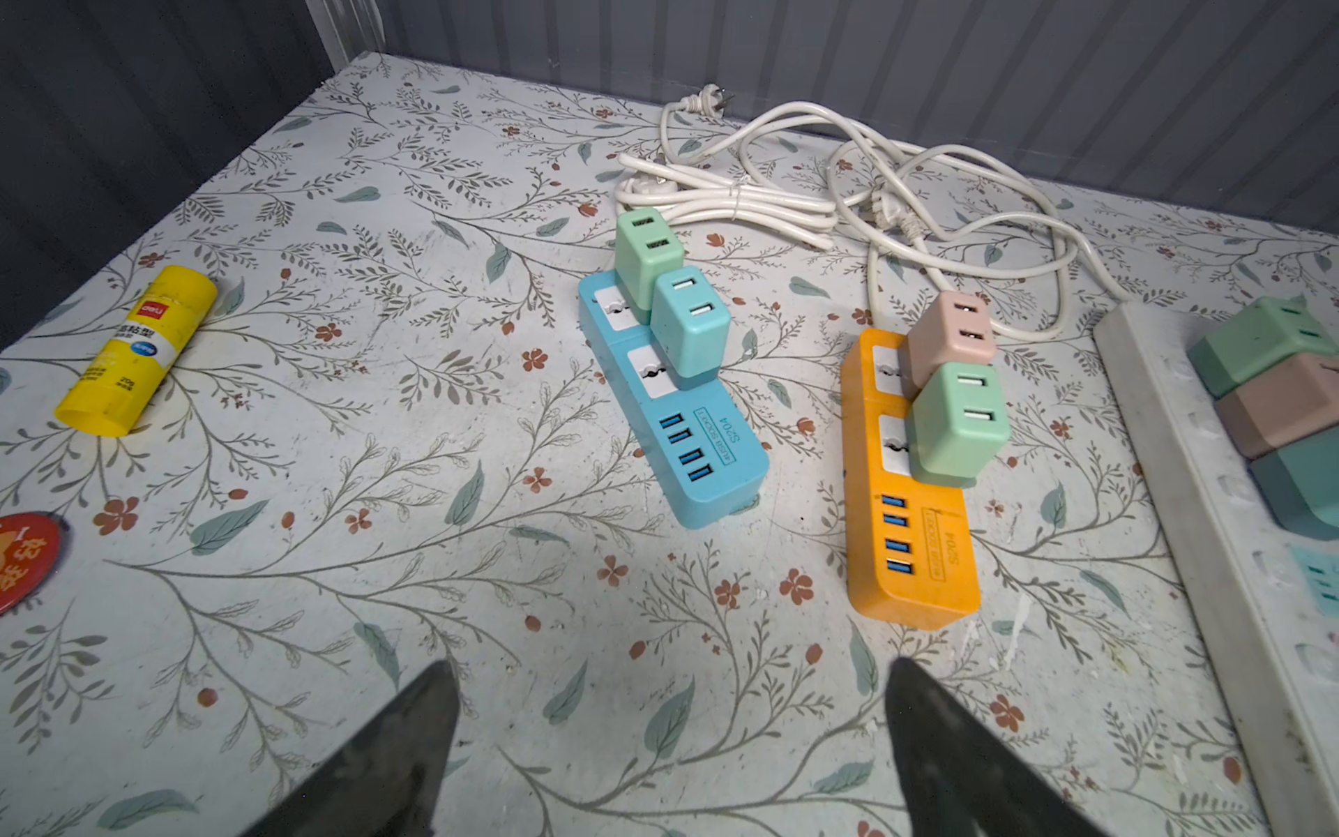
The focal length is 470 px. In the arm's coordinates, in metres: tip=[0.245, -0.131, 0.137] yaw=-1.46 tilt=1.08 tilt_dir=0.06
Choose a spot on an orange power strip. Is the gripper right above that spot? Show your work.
Orange power strip: pixel (905, 552)
Spot straight below the gripper: (635, 733)
Gap right in the picture: about 0.124 m
Gap up in the picture: about 0.067 m
Picture right, in the arm's axes = (cos(yaw), sin(yaw)) = (cos(-1.46), sin(-1.46)) = (0.111, -0.994)
Picture up, in the arm's axes = (-sin(yaw), cos(yaw)) = (0.994, 0.111)
Move = gap right * picture right + gap up * picture up = 0.124 * (0.111, -0.994) + 0.067 * (0.994, 0.111) = (0.080, -0.116) m
Goal = tip + move = (0.245, -0.131) + (0.080, -0.116) = (0.325, -0.247) m
Distance to move = sqrt(0.080^2 + (-0.116)^2) = 0.141 m
Lined up (within 0.02 m)? 0.141 >= 0.02, so no
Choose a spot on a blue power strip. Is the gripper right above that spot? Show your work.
Blue power strip: pixel (696, 448)
Spot straight below the gripper: (635, 733)
Gap right in the picture: about 0.026 m
Gap up in the picture: about 0.114 m
Picture right, in the arm's axes = (cos(yaw), sin(yaw)) = (cos(-1.46), sin(-1.46)) = (0.111, -0.994)
Picture up, in the arm's axes = (-sin(yaw), cos(yaw)) = (0.994, 0.111)
Move = gap right * picture right + gap up * picture up = 0.026 * (0.111, -0.994) + 0.114 * (0.994, 0.111) = (0.116, -0.013) m
Goal = tip + move = (0.245, -0.131) + (0.116, -0.013) = (0.361, -0.144) m
Distance to move = sqrt(0.116^2 + (-0.013)^2) = 0.117 m
Lined up (within 0.02 m)? 0.117 >= 0.02, so no
